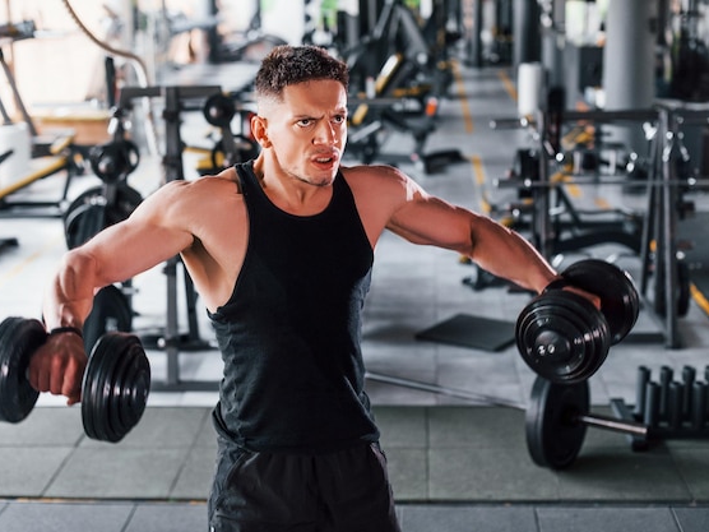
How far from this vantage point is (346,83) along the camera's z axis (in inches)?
76.7

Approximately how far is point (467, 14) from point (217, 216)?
25695 mm

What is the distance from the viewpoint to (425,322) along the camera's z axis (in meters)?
5.38

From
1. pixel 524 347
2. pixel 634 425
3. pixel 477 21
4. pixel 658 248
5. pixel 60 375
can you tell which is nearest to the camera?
pixel 60 375

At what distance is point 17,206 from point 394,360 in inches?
169

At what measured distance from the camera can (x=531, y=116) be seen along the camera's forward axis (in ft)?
17.0

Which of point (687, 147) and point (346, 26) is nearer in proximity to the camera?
point (687, 147)

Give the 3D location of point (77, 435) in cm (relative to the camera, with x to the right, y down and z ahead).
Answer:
(-105, 64, 401)

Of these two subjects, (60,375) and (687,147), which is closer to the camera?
(60,375)

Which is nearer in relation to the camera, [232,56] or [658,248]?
[658,248]

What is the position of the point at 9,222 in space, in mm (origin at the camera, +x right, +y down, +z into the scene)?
(-2523, -317, 7717)

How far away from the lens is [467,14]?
26.7m

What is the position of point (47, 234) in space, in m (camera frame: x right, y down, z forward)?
(-2.14, -0.22, 7.37)

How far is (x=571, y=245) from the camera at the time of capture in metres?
5.44

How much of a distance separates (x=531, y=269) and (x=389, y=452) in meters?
1.87

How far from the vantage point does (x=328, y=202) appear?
6.45 feet

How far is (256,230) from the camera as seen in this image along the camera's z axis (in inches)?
75.3

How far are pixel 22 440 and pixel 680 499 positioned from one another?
236 centimetres

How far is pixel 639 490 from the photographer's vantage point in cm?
347

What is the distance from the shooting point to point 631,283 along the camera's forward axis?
6.87ft

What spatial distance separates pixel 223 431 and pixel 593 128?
7.17 metres

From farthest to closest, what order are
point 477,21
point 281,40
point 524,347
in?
1. point 477,21
2. point 281,40
3. point 524,347

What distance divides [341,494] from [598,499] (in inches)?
66.2
